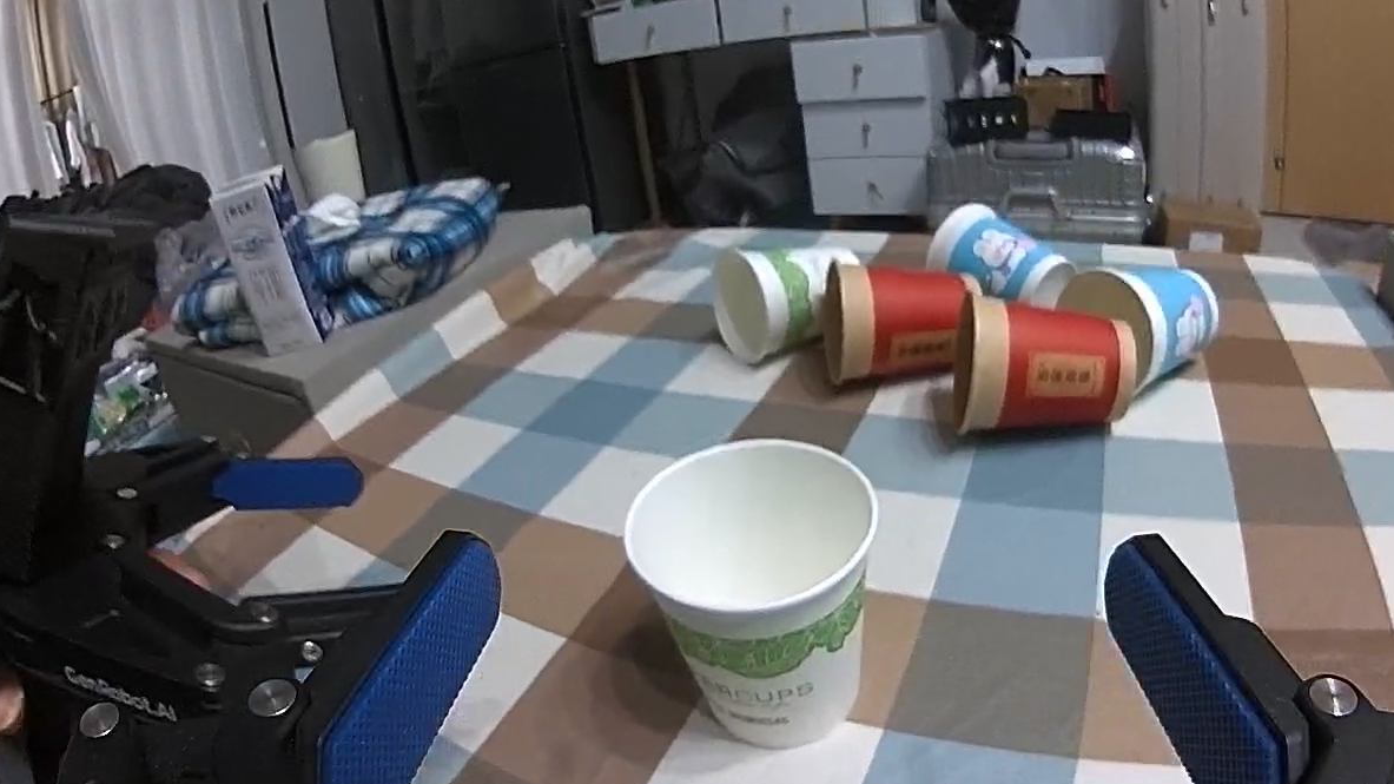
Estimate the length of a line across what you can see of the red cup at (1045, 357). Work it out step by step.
True span ≈ 5.5 cm
Opposite edges: (1045, 309), (1045, 426)
Apparent span = 426 − 309 = 117 px
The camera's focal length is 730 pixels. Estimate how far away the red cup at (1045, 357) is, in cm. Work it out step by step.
Depth = focal length × true span ÷ apparent span = 730 × 5.5 ÷ 117 = 34.3 cm
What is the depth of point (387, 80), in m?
2.273
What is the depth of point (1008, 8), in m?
1.654
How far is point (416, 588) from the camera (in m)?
0.086
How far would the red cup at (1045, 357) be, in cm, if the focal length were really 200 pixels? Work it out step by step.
Depth = focal length × true span ÷ apparent span = 200 × 5.5 ÷ 117 = 9.4 cm
